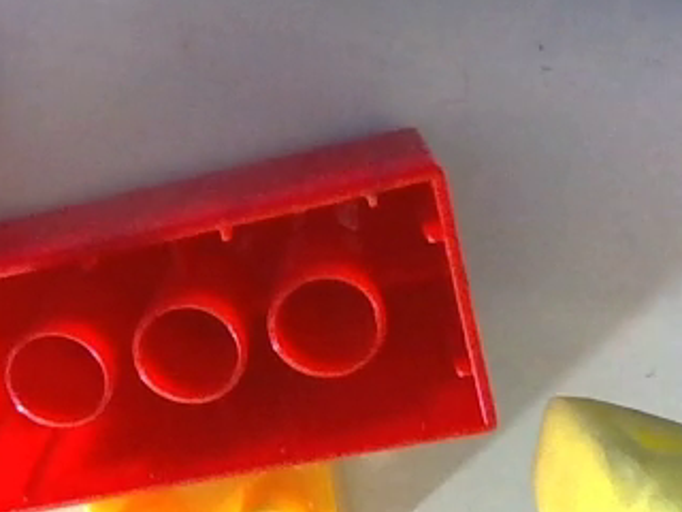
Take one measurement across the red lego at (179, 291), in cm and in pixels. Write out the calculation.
True span ≈ 3.5 cm
Opposite edges: (157, 188), (219, 474)
Span in pixels = √((219 - 157)² + (474 - 188)²) = 293 px
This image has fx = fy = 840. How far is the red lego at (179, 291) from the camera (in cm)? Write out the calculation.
Depth = focal length · true span / span in pixels = 840 · 3.5 / 293 = 10.0 cm
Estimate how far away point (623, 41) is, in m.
0.105
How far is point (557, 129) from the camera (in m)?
0.108
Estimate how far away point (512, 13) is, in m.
0.105
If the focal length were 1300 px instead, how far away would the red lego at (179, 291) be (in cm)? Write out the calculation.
Depth = focal length · true span / span in pixels = 1300 · 3.5 / 293 = 15.5 cm
